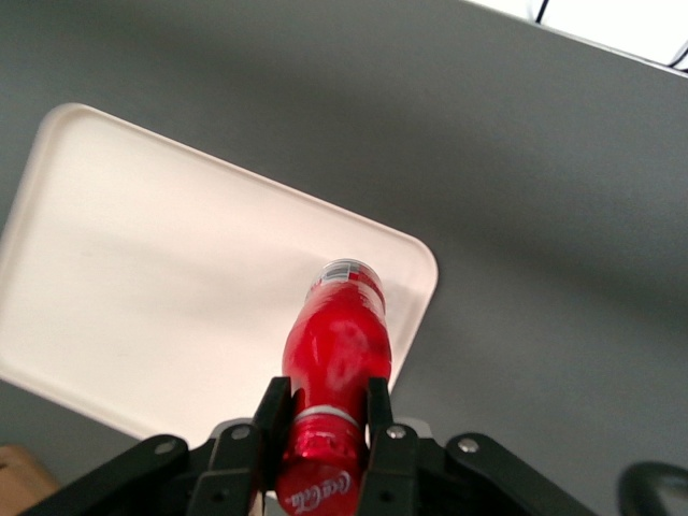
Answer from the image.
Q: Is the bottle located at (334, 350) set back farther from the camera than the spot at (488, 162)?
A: Nope
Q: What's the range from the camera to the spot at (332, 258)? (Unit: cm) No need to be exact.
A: Around 38 centimetres.
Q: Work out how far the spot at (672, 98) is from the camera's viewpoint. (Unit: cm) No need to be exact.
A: It's roughly 36 centimetres from the lens.
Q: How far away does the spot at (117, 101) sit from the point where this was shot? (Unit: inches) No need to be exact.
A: It's 15 inches away.
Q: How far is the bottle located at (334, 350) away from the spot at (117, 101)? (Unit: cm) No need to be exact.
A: Roughly 36 centimetres in a straight line.
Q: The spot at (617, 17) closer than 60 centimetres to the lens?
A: Yep
